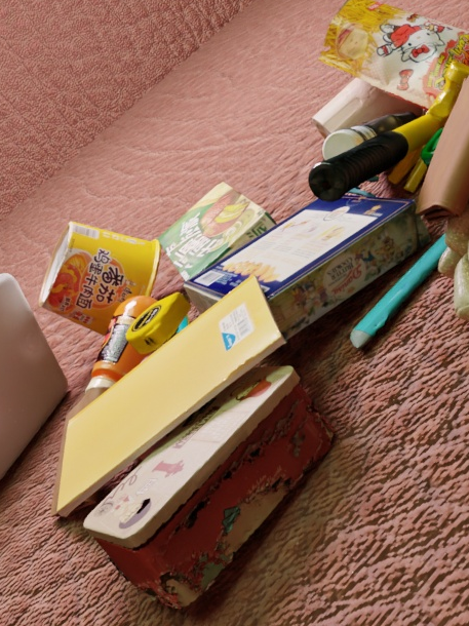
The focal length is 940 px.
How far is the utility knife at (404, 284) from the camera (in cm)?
77.8
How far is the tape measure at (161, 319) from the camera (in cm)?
87.3
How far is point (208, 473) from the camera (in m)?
0.617
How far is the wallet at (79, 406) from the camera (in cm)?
84.5
